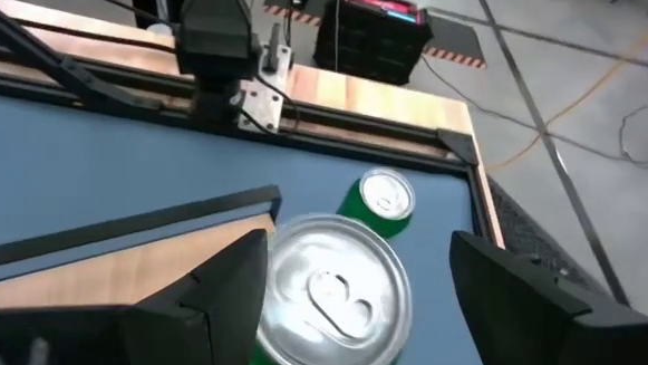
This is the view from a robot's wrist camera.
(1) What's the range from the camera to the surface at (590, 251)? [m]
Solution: ~1.67 m
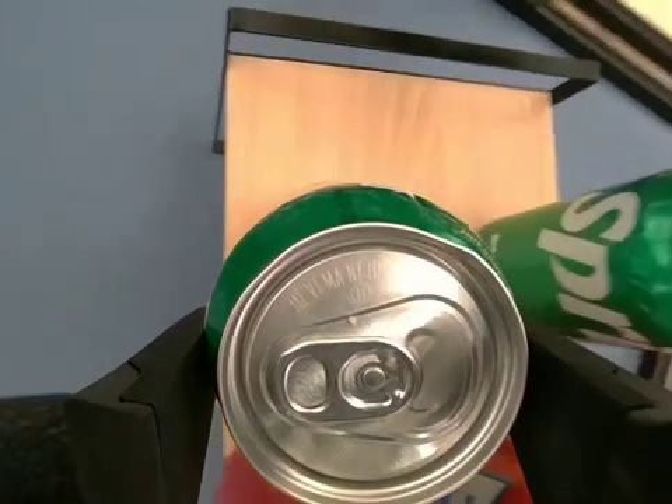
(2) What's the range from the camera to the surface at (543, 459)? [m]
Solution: ~0.09 m
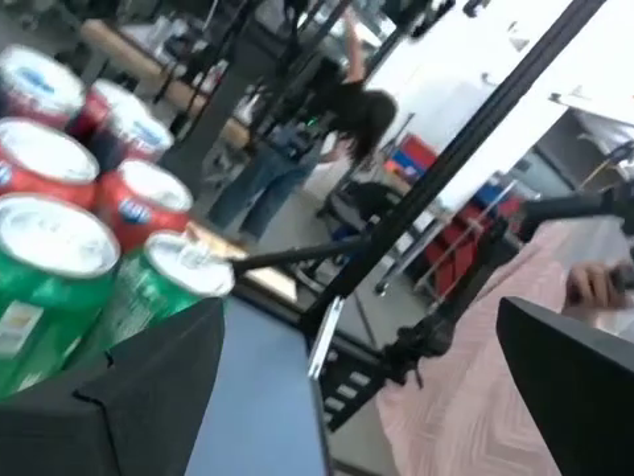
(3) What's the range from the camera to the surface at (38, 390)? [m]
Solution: ~0.06 m
